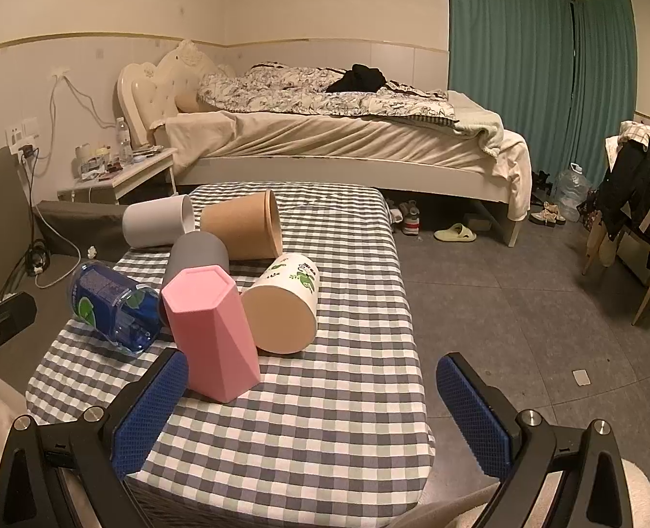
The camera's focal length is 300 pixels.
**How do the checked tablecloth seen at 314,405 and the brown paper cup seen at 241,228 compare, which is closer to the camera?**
The checked tablecloth is in front.

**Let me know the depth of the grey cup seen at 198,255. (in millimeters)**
The grey cup seen at 198,255 sits about 266 mm away.

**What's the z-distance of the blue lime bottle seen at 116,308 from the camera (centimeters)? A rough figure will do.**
20 cm.

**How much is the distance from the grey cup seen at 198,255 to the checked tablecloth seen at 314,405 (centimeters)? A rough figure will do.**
About 17 cm.

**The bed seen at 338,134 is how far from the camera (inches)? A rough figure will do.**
Estimated at 49 in.

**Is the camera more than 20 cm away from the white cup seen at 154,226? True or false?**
true

